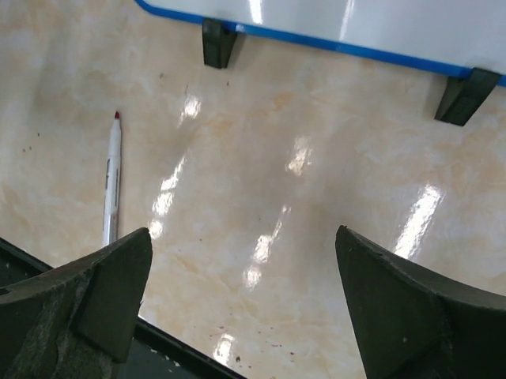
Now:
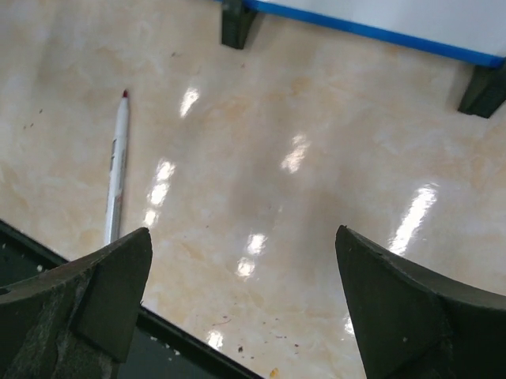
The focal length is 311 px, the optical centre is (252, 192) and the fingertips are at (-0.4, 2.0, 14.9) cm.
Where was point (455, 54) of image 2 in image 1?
[428, 66]
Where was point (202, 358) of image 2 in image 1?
[202, 369]
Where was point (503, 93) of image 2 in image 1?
[474, 102]
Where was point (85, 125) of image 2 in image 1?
[81, 146]
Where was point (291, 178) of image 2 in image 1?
[279, 190]
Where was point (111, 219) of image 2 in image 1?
[108, 235]
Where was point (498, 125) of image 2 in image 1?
[474, 132]
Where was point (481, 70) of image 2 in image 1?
[453, 81]
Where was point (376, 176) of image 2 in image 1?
[361, 185]
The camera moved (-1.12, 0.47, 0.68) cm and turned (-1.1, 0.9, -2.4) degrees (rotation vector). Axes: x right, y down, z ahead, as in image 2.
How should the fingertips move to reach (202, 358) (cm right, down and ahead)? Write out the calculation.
Match in image 1: (202, 369)
Lens distortion: small
With the camera's turn undone = (202, 369) rotated by (1.1, -0.9, 2.4) degrees = (190, 359)
Parallax in x = 190 - 202 = -12 px
Pixels from centre = 190 - 252 = -62 px
Depth = (focal length * move right - pixels from centre * move ahead) / parallax = (311 * (-1.12) - (-62) * 0.68) / (-12) = (-348.32 - (-42.16)) / (-12) = -306.16 / (-12) = 25.5 cm
Right of the camera ~ -4.2 cm
Down from the camera ~ 13.8 cm
Offset = (right, down, depth) - fingertips = (-4.2, 13.8, 25.5) - (-0.4, 2.0, 14.9) = (-3.8, 11.8, 10.6) cm
Between the fingers? no
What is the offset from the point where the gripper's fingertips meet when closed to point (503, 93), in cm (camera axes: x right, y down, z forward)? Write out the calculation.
Match in image 1: (474, 102)
Lens distortion: small
With the camera's turn undone = (474, 102) rotated by (1.1, -0.9, 2.4) degrees = (472, 106)
Parallax in x = 472 - 503 = -31 px
Pixels from centre = 472 - 252 = 220 px
Depth = (focal length * move right - pixels from centre * move ahead) / parallax = (311 * (-1.12) - 220 * 0.68) / (-31) = (-348.32 - 149.6) / (-31) = -497.92 / (-31) = 16.1 cm
Right of the camera ~ 13.2 cm
Down from the camera ~ -5.2 cm
Offset = (right, down, depth) - fingertips = (13.2, -5.2, 16.1) - (-0.4, 2.0, 14.9) = (13.6, -7.2, 1.2) cm
Between the fingers? no
